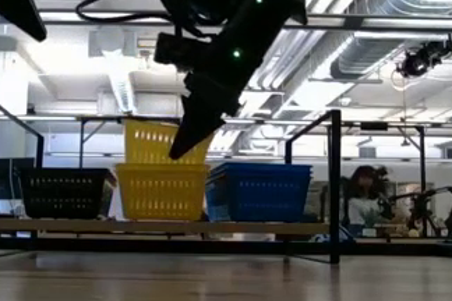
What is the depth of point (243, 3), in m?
0.491
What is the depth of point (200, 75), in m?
0.439
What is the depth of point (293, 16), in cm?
49.6
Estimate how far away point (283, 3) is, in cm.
48.1
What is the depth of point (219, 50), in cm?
49.9
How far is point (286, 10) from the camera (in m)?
0.489
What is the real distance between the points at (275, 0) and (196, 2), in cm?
9.0
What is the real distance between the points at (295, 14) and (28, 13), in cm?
28.6
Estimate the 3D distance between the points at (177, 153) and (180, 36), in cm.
13.6
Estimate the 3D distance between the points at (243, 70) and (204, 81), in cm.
8.3
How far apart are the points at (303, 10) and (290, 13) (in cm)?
2.0
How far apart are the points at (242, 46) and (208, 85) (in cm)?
8.5
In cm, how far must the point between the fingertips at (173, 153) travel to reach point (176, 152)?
0.7
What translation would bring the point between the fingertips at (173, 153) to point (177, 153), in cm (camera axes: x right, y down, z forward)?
0.5, 0.0, -0.6
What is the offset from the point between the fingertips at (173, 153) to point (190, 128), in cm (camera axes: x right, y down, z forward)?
1.9, -2.8, -2.2
